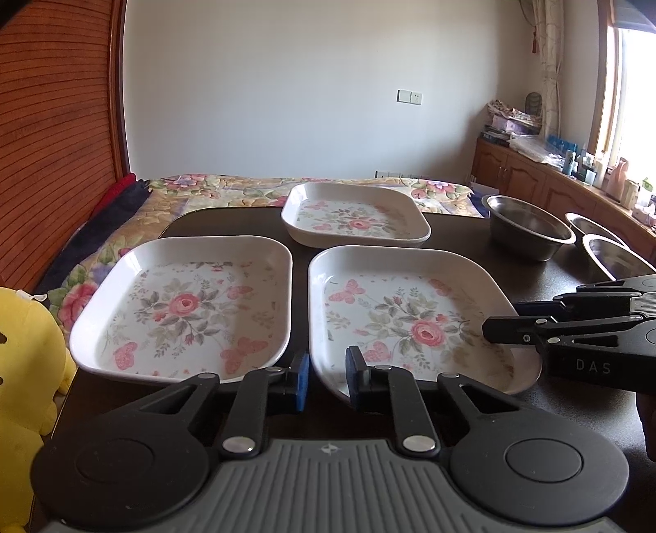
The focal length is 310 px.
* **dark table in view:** true
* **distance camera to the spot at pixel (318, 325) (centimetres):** 17.4
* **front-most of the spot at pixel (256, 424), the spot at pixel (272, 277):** spot at pixel (256, 424)
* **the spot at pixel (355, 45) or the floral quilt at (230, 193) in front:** floral quilt at (230, 193)
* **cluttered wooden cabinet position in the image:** (533, 176)
